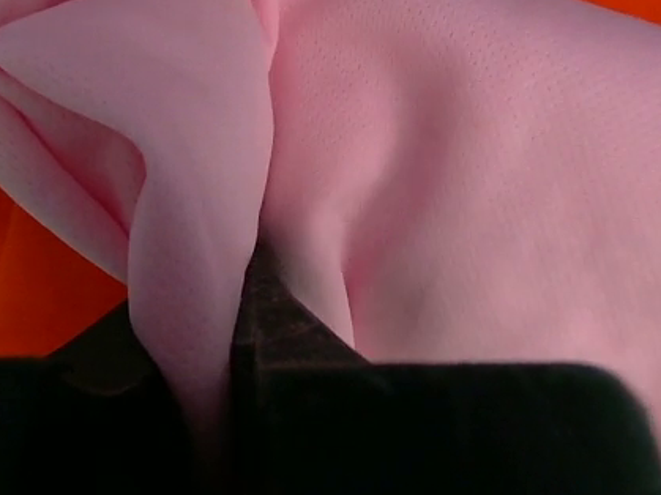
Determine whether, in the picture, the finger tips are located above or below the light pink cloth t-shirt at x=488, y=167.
below
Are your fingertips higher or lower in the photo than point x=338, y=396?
higher
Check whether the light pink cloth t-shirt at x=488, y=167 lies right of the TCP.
yes
